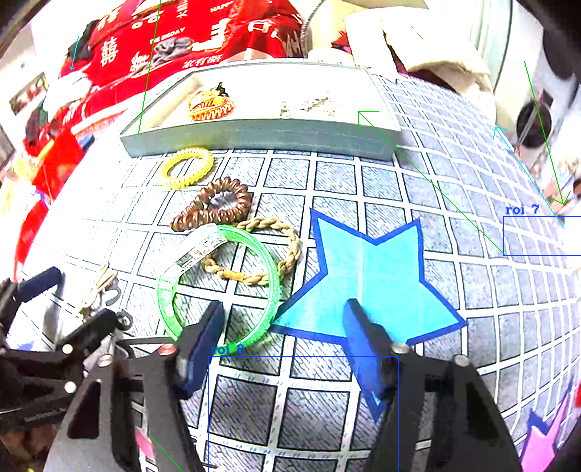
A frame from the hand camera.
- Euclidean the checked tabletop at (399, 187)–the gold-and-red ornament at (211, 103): 244 mm.
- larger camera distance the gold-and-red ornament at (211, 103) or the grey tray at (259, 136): The gold-and-red ornament.
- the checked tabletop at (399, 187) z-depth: 177 mm.
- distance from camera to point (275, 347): 114 mm.
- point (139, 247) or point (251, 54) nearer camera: Point (139, 247).
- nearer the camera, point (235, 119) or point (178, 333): Point (178, 333).
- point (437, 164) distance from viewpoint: 196 mm.
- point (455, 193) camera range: 175 mm.
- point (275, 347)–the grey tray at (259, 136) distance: 168 mm.
